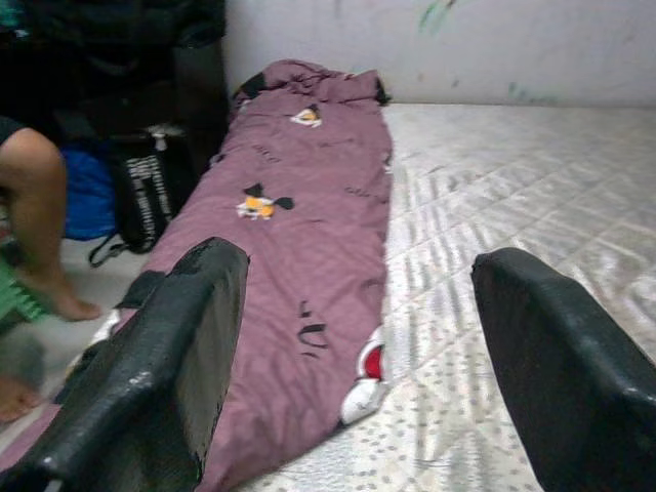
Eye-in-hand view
Operator: Estimate depth: the spot at pixel x=264, y=284. Measure in inches. A rough figure will do. Digits only.
Robot: 26
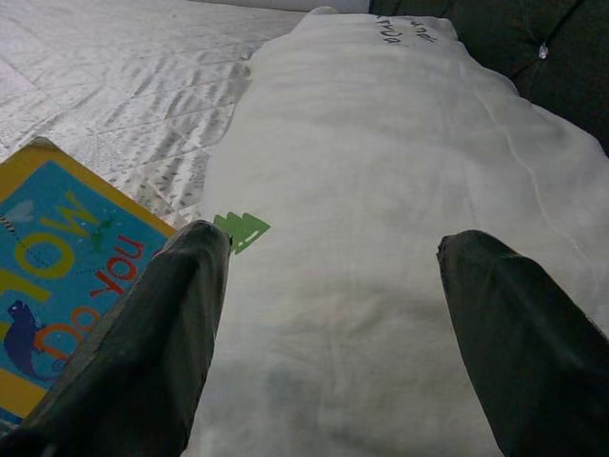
Operator: Estimate depth: the spot at pixel x=241, y=260. Measure in inches. A rough figure will do. Digits only.
Robot: 8
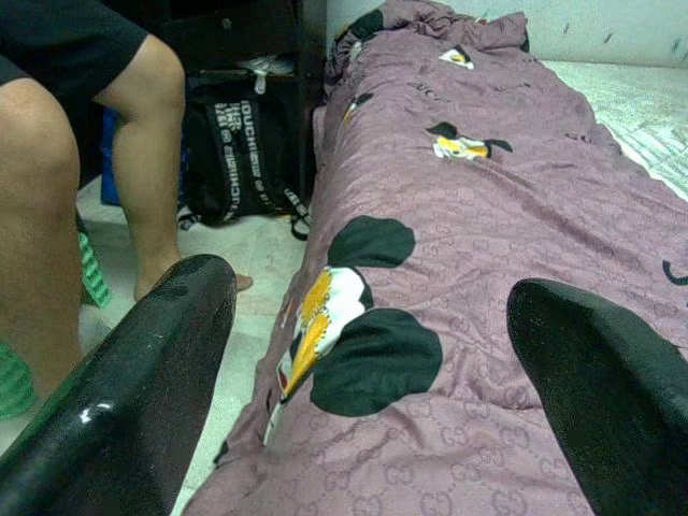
Operator: Estimate depth: the spot at pixel x=106, y=310. Measure in inches. A rough figure will do. Digits only.
Robot: 36
